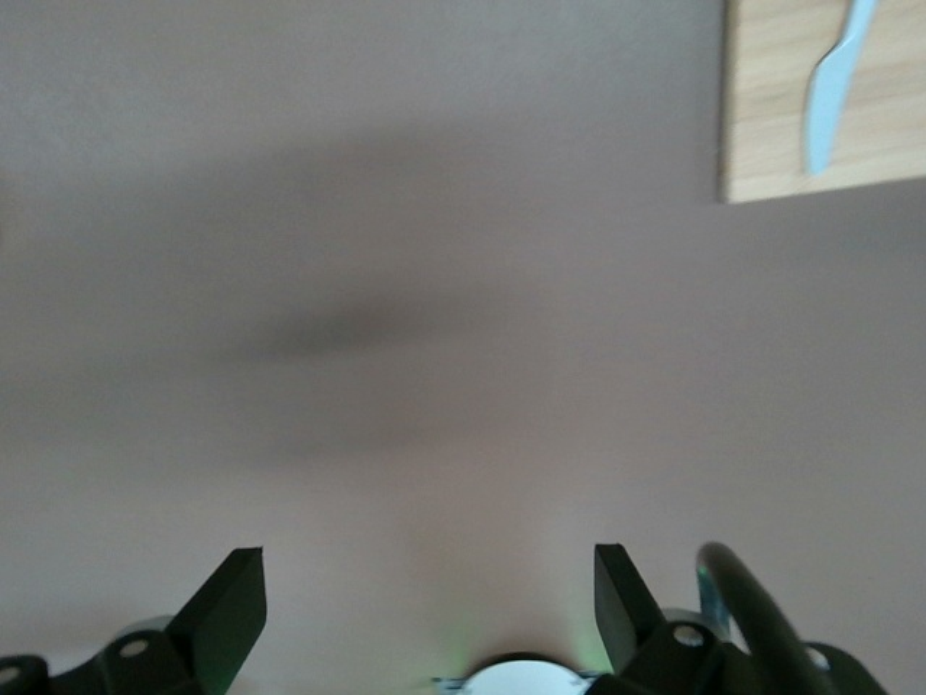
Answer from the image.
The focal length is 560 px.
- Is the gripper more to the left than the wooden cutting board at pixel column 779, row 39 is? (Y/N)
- Y
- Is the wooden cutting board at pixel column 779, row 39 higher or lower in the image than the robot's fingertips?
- In the image, the wooden cutting board at pixel column 779, row 39 appears higher than the robot's fingertips.
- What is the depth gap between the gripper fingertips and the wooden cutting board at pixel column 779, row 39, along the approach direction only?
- It's 8.6 in.
